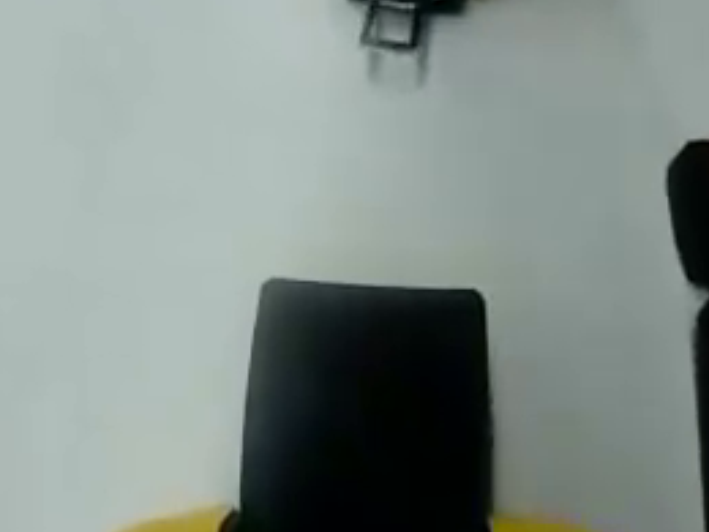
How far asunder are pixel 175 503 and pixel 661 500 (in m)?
0.121

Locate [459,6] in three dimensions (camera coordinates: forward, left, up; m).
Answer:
(0.215, -0.043, 0.105)

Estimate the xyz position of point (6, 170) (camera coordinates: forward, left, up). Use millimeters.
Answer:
(173, 121, 32)

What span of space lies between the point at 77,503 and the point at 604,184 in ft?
0.590

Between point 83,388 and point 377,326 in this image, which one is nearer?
point 377,326

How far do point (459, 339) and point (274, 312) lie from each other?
0.120 feet

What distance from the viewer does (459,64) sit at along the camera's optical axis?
0.661ft

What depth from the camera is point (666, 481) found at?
0.128m

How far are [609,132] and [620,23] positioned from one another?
2.98 inches

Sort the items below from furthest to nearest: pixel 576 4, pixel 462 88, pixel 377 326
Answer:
1. pixel 576 4
2. pixel 462 88
3. pixel 377 326

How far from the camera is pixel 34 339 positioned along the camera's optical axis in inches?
5.64

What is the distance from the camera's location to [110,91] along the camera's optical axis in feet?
0.629

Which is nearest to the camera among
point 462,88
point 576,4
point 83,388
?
point 83,388

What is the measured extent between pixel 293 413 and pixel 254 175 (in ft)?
0.296

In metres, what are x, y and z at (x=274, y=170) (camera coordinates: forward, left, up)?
(0.174, 0.025, 0.029)

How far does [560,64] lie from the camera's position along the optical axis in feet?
0.671

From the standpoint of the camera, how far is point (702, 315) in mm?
142

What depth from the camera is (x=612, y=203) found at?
0.562 ft

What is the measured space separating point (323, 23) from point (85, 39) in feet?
0.329

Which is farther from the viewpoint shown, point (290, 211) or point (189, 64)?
point (189, 64)

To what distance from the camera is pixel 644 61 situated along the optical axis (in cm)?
20.9

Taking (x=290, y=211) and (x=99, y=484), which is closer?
(x=99, y=484)

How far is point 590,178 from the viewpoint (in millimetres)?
176
